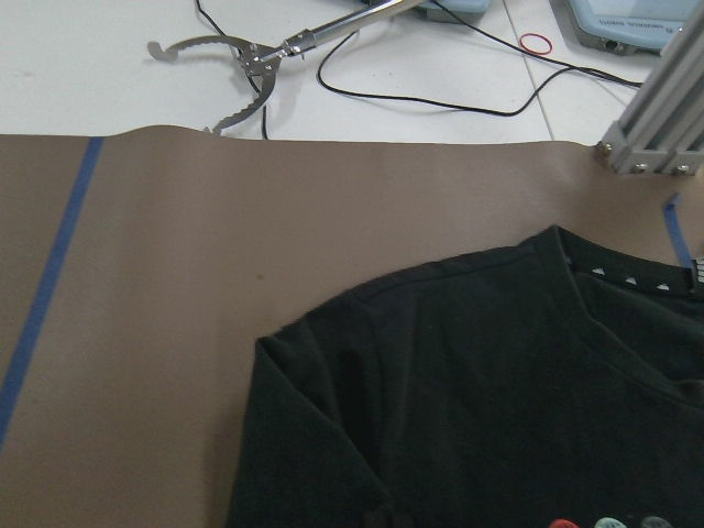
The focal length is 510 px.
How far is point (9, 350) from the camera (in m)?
0.272
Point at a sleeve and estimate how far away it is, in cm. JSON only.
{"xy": [301, 483], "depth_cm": 21.5}
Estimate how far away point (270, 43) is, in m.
0.597
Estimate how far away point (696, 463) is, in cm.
26.2
